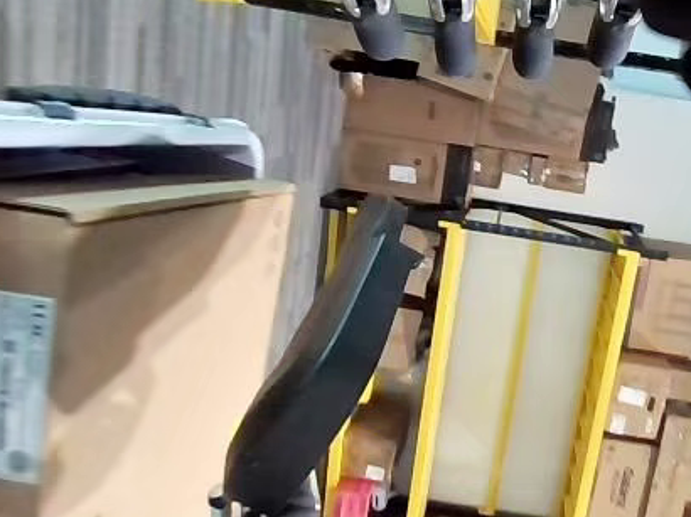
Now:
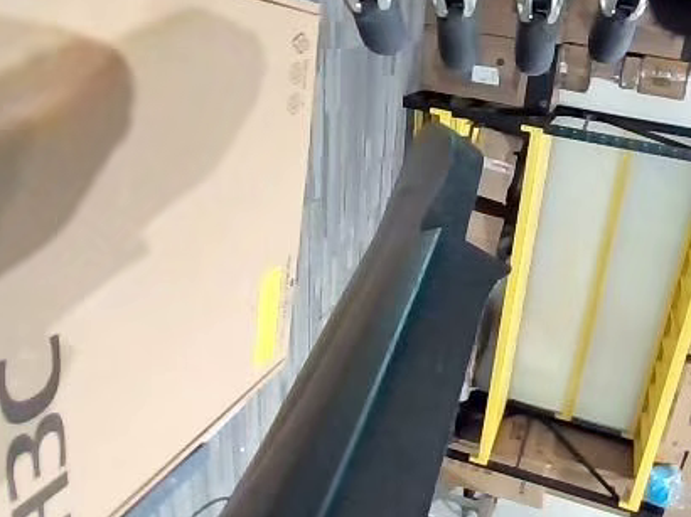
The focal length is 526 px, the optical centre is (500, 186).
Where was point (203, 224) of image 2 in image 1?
[207, 386]
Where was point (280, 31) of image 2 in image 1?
[268, 212]
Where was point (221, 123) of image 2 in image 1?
[226, 299]
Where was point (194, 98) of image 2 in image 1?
[211, 285]
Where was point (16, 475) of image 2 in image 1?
out of view
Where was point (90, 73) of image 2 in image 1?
[153, 289]
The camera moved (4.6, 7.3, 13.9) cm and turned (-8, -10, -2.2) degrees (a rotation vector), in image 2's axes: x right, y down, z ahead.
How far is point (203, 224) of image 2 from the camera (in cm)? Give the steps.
Same point in image 1: (207, 386)
Lens distortion: small
With the camera's turn undone = (207, 386) rotated by (8, 10, 2.2) degrees = (321, 286)
Parallax in x = 321 - 203 = 118 px
Pixels from centre = 321 - 500 = -179 px
Depth = (focal length · move right - pixels from centre · move ahead) / parallax = (526 · 4.6 - (-179) · 13.9) / 118 = (2419.6 - (-2488.1)) / 118 = 4907.7 / 118 = 41.6 cm
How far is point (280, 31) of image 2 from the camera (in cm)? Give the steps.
Same point in image 1: (268, 212)
Lens distortion: small
With the camera's turn undone = (268, 212) rotated by (8, 10, 2.2) degrees = (371, 132)
Parallax in y = 132 - 31 = 101 px
Pixels from centre = 132 - 186 = -54 px
Depth = (focal length · move down - pixels from centre · move ahead) / parallax = (526 · 7.3 - (-54) · 13.9) / 101 = (3839.8 - (-750.6)) / 101 = 4590.4 / 101 = 45.4 cm
